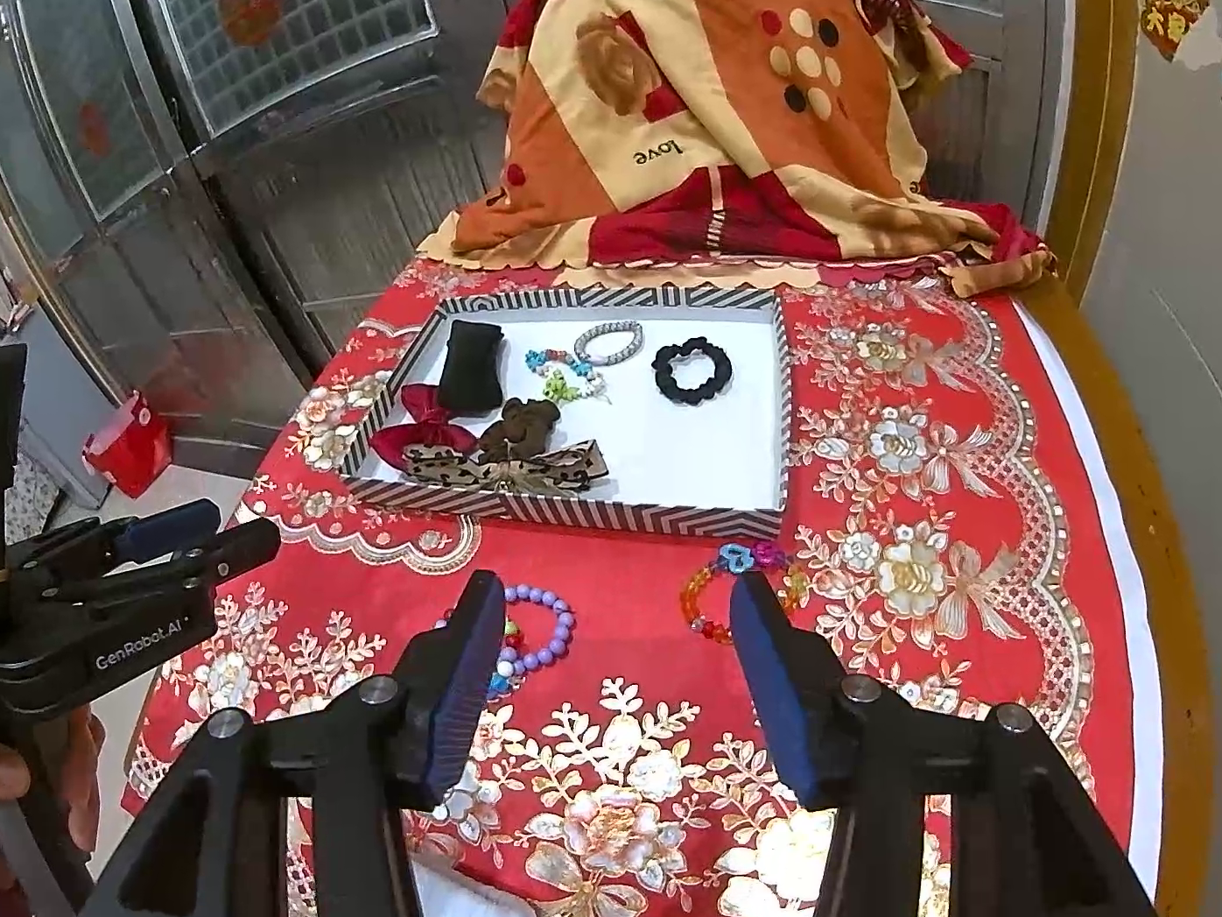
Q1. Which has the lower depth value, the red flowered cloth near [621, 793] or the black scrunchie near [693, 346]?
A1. The red flowered cloth

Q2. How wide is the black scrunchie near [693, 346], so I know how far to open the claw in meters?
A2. 0.063 m

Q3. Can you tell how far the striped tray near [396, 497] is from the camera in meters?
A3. 0.384 m

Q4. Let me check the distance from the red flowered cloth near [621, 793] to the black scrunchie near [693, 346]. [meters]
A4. 0.340 m

